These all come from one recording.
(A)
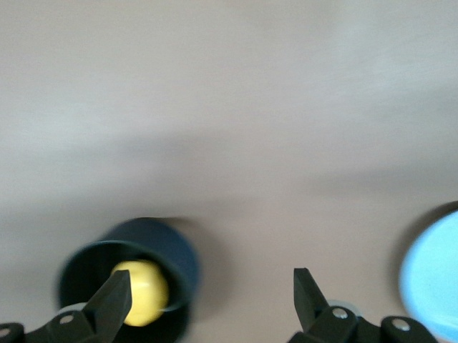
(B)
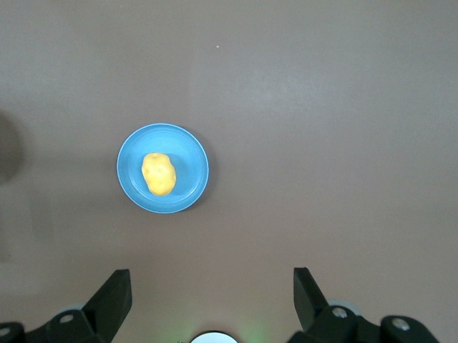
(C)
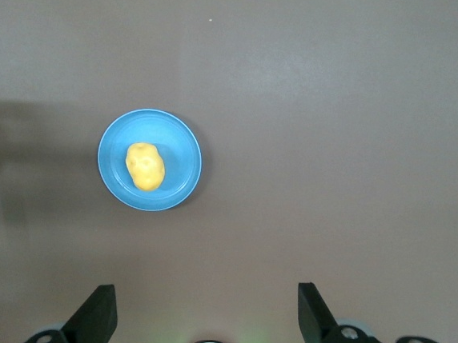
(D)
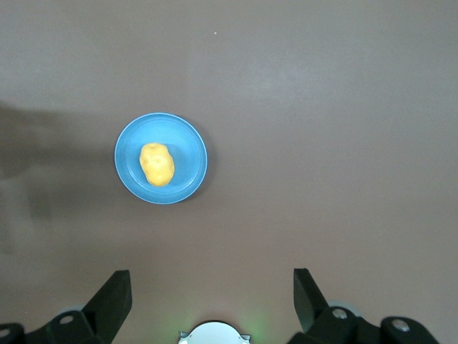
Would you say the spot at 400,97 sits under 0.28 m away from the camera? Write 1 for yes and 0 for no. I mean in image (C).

0

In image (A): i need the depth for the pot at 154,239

I'd estimate 0.335 m.

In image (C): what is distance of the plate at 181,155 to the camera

Depth: 0.603 m.

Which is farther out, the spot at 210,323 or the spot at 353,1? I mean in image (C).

The spot at 210,323 is the farther one.

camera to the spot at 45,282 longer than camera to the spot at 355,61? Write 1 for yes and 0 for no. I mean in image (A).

1

